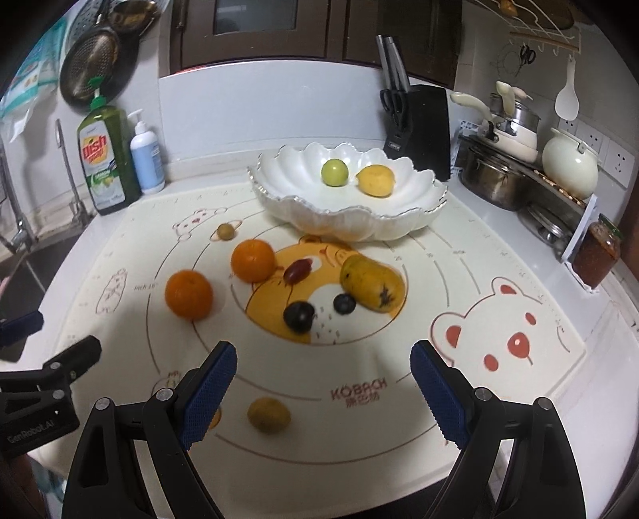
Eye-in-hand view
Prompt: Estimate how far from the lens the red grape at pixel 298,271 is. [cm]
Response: ~24.7 centimetres.

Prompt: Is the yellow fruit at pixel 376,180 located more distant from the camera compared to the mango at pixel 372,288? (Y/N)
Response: Y.

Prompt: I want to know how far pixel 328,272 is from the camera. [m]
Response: ~0.269 metres.

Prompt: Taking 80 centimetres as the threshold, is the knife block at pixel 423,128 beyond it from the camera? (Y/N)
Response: N.

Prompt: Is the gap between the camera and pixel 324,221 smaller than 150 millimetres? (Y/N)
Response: N.

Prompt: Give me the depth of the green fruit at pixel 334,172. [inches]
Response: ~15.4 inches.

